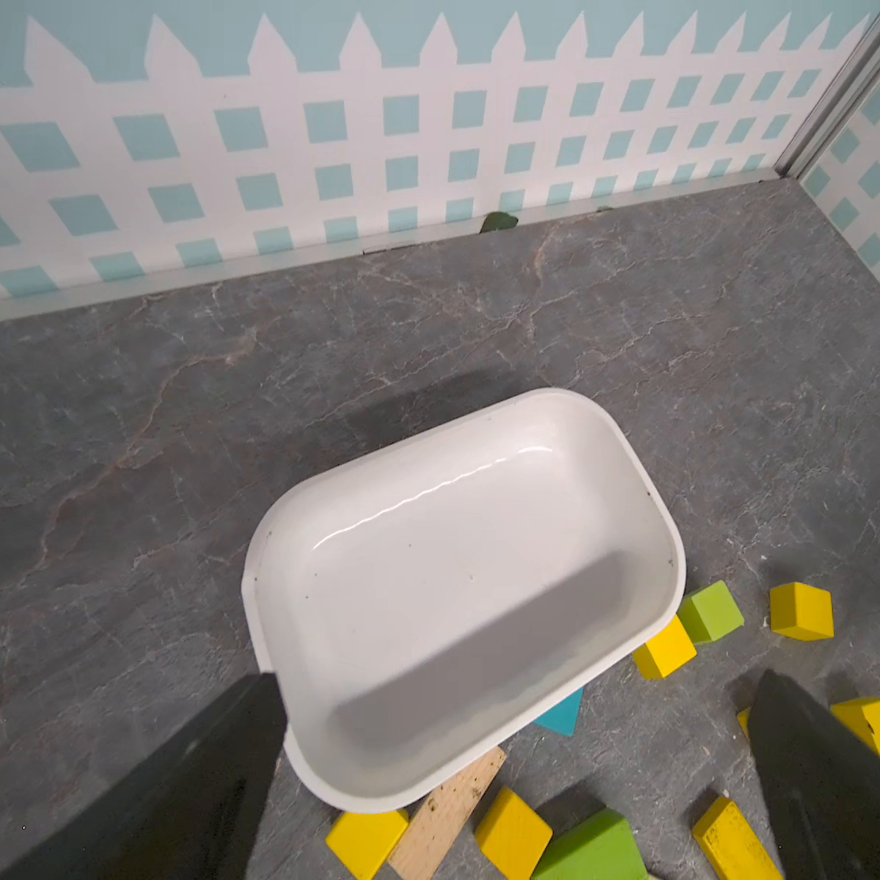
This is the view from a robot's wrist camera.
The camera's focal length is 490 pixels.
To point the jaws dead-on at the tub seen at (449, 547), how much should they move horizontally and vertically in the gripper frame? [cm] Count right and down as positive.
-4.3, 13.8
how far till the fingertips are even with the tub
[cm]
21.0
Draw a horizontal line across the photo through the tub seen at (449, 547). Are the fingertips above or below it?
below
